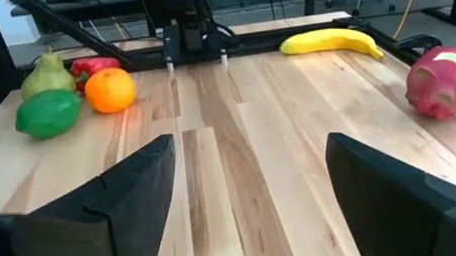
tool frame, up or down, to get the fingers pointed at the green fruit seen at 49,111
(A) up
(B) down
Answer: (B) down
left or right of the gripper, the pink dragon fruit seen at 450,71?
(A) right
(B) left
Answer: (A) right
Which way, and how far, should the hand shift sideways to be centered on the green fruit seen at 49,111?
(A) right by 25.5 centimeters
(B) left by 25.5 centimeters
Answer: (B) left by 25.5 centimeters
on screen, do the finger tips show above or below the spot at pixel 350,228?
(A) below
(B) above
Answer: (B) above
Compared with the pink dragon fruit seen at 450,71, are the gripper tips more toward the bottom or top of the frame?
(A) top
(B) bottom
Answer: (B) bottom
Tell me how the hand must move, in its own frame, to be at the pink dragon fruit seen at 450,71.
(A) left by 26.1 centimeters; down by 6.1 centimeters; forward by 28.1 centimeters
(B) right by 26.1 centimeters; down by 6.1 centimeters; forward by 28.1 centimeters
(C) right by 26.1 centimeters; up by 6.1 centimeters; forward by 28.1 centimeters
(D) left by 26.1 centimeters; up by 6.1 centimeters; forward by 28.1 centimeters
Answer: (B) right by 26.1 centimeters; down by 6.1 centimeters; forward by 28.1 centimeters
